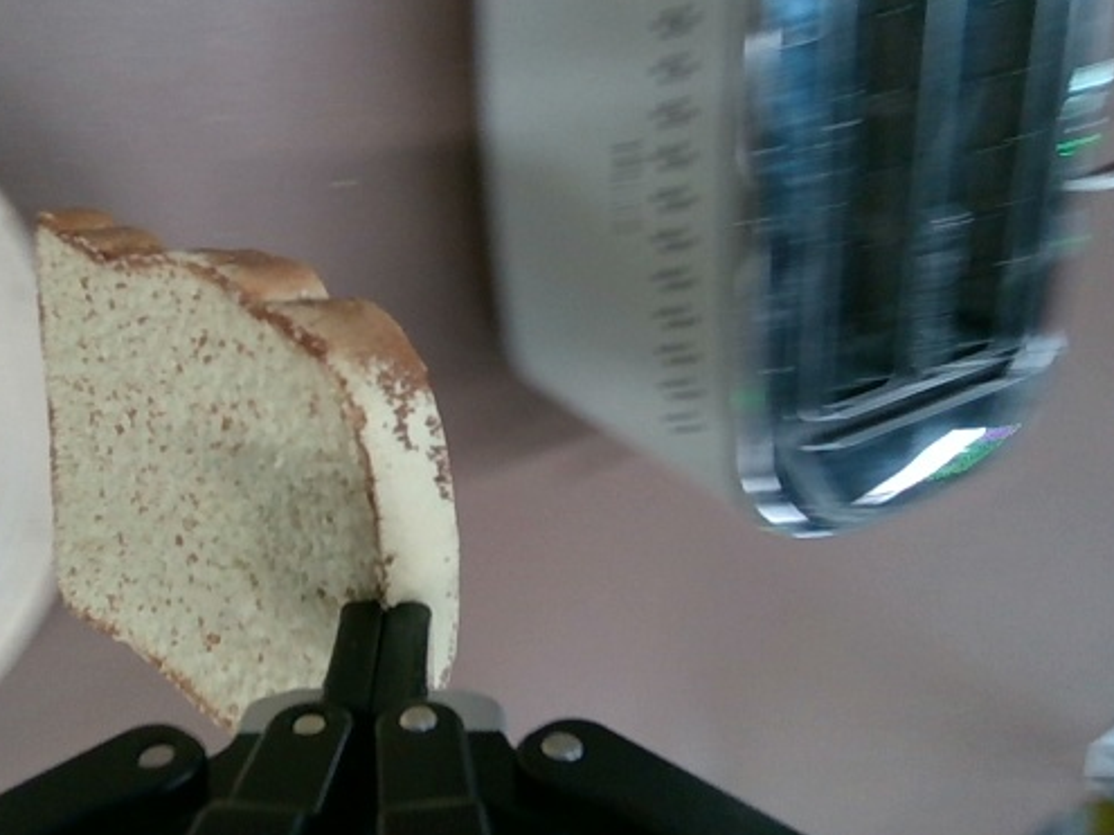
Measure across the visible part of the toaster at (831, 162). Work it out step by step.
True size ~ 21.7 cm
Edge pixels: (484, 162), (1081, 162)
Apparent size = 1081 - 484 = 597 px
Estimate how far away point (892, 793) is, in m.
0.721
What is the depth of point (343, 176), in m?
0.371
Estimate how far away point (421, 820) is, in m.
0.089
